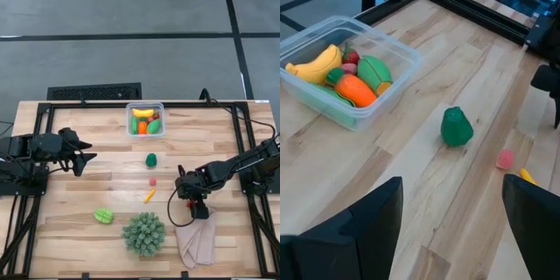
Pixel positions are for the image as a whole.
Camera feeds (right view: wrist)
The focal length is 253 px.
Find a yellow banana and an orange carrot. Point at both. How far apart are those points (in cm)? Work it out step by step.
Yellow banana: pixel (317, 64), depth ≈ 38.2 cm
Orange carrot: pixel (355, 88), depth ≈ 37.1 cm
Gap in the image plane ≈ 7.4 cm
Depth gap = 38.2 − 37.1 = 1.1 cm
Total distance = √(gap in the image plane² + depth gap²) = √(7.4² + 1.1²) = 7.5 cm
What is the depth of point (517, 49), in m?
0.627
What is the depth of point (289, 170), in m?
0.312
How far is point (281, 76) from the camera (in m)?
0.319
